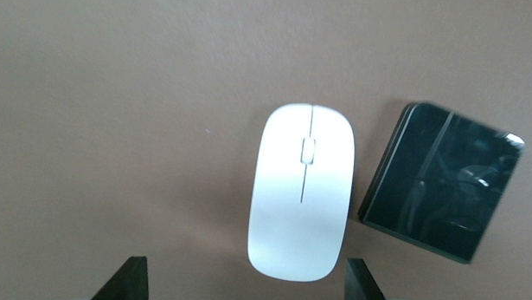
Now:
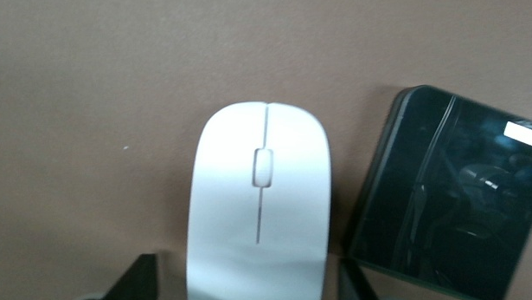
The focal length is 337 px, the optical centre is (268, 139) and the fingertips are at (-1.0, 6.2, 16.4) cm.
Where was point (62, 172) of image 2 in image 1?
[161, 146]
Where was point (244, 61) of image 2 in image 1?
[296, 73]
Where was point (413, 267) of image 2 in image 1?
[413, 235]
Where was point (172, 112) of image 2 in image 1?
[243, 108]
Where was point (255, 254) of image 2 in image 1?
[298, 210]
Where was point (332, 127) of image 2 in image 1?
[357, 126]
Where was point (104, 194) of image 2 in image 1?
[190, 164]
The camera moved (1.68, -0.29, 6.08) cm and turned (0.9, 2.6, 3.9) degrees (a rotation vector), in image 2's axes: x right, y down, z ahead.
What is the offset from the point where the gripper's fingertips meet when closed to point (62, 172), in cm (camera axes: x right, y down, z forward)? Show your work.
Match in image 1: (161, 146)
Lens distortion: small
Corrected for the turn = (161, 146) rotated by (-0.9, -2.6, -3.9) degrees = (145, 159)
Parallax in x = 145 − 62 = 83 px
Pixels from centre = 145 − 268 = -123 px
Depth = (focal length × move right − pixels from centre × move ahead) ÷ parallax = (337 × 1.68 − (-123) × 6.08) ÷ 83 = (566.16 − (-747.84)) ÷ 83 = 1314 ÷ 83 = 15.8 cm
Right of the camera ≈ -9.8 cm
Down from the camera ≈ 1.6 cm
Offset = (right, down, depth) − fingertips = (-9.8, 1.6, 15.8) − (-1.0, 6.2, 16.4) = (-8.8, -4.6, -0.6) cm
Is that point where the fingertips would close? no
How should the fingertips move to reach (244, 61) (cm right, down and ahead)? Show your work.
Match in image 1: (296, 73)
Lens distortion: small
Corrected for the turn = (296, 73) rotated by (-0.9, -2.6, -3.9) degrees = (276, 77)
Parallax in x = 276 − 244 = 32 px
Pixels from centre = 276 − 268 = 8 px
Depth = (focal length × move right − pixels from centre × move ahead) ÷ parallax = (337 × 1.68 − 8 × 6.08) ÷ 32 = (566.16 − 48.64) ÷ 32 = 517.52 ÷ 32 = 16.2 cm
Right of the camera = (x − centre x) × depth ÷ focal length = (244 − 268) × 16.2 ÷ 337 = -1.2 cm
Down from the camera = (y − centre y) × depth ÷ focal length = (61 − 139) × 16.2 ÷ 337 = -3.7 cm
Offset = (right, down, depth) − fingertips = (-1.2, -3.7, 16.2) − (-1.0, 6.2, 16.4) = (-0.2, -9.9, -0.2) cm
Is that point where the fingertips would close? no
